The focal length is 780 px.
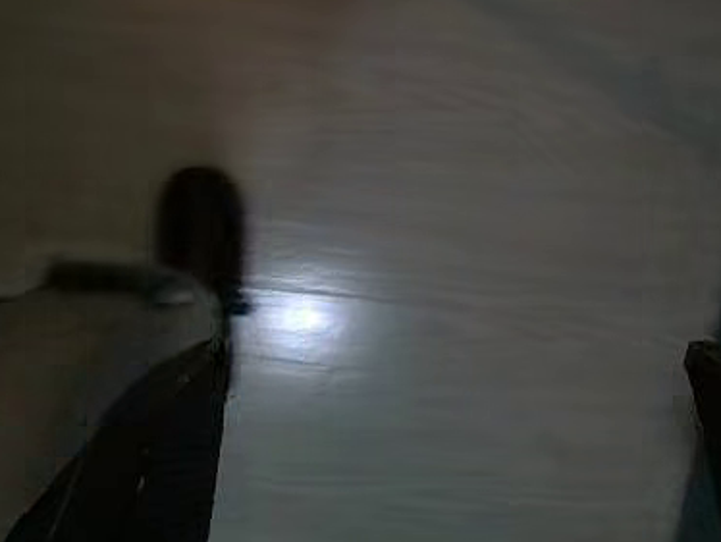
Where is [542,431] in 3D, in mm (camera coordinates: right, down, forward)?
(157, 137, 665)

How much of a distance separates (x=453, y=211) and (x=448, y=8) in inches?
6.10

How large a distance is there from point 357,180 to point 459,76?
4.44 inches

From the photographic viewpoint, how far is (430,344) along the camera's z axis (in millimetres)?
641

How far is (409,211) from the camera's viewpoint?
0.620 m

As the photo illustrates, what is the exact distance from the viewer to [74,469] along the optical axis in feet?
0.268

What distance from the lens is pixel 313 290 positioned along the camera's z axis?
0.625 meters

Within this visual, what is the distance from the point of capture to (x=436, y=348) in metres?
0.642

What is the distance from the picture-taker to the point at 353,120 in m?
0.606

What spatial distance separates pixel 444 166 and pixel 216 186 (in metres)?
0.177

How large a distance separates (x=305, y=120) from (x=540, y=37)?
194 millimetres

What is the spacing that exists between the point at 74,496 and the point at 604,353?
0.625 m

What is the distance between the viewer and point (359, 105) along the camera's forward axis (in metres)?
0.603

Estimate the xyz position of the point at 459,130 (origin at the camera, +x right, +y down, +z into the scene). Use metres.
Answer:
(0.079, -0.111, 0.610)

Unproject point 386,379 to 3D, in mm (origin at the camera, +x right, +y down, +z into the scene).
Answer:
(22, 88, 643)

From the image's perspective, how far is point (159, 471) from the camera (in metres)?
0.084

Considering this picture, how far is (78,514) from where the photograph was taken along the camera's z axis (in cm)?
7.6
